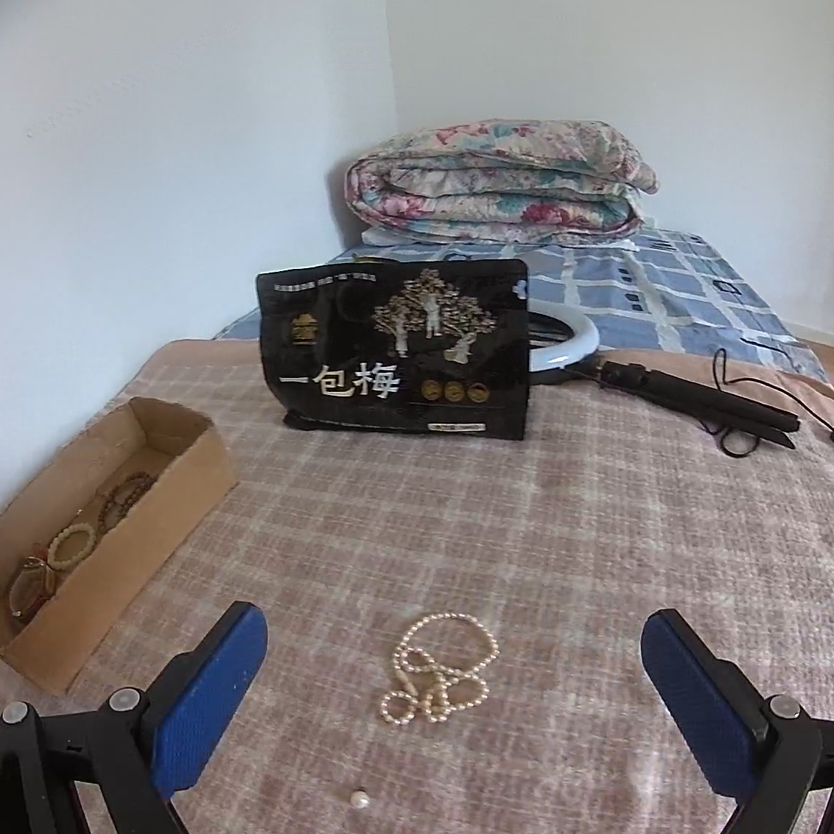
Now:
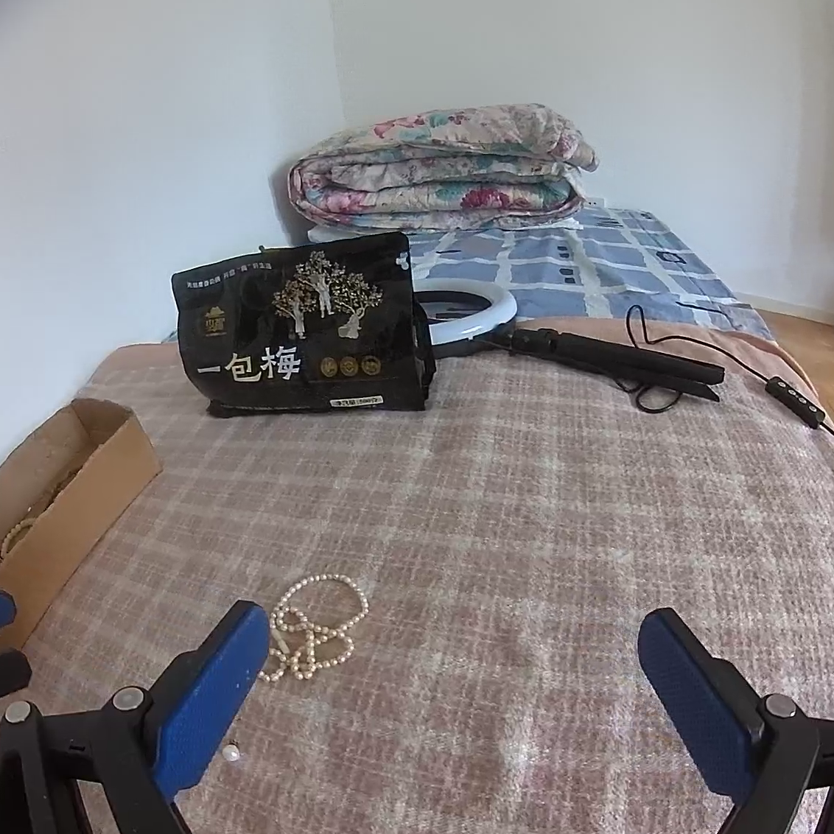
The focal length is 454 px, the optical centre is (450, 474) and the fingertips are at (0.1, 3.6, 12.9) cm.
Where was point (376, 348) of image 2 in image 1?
[485, 376]
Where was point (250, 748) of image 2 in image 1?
[379, 794]
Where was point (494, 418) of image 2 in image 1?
[596, 455]
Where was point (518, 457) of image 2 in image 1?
[623, 498]
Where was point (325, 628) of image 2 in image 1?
[455, 670]
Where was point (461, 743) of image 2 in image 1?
[596, 778]
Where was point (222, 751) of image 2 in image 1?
[347, 797]
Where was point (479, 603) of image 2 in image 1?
[606, 644]
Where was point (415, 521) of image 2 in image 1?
[535, 559]
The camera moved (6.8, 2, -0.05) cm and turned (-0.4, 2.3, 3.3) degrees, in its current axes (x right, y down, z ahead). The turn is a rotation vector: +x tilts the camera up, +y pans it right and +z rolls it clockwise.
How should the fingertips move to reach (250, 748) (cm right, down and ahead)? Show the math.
Same point in image 1: (379, 794)
Lens distortion: too large to triangulate
Depth ≈ 18.1 cm
Right of the camera ≈ -10.1 cm
Down from the camera ≈ 13.8 cm
From the fingertips = (right, down, depth) - fingertips = (-10.1, 13.8, 18.1) - (0.1, 3.6, 12.9) = (-10.2, 10.2, 5.2) cm
Is that point where the fingertips would close? no
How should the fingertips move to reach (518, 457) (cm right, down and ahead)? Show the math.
Same point in image 1: (623, 498)
Lens distortion: too large to triangulate
Depth ≈ 32.8 cm
Right of the camera = (x - centre x) * depth / focal length = (518 - 450) * 32.8 / 454 = 4.9 cm
Down from the camera = (y - centre y) * depth / focal length = (457 - 474) * 32.8 / 454 = -1.2 cm
From the fingertips = (right, down, depth) - fingertips = (4.9, -1.2, 32.8) - (0.1, 3.6, 12.9) = (4.8, -4.8, 19.9) cm
Is that point where the fingertips would close? no
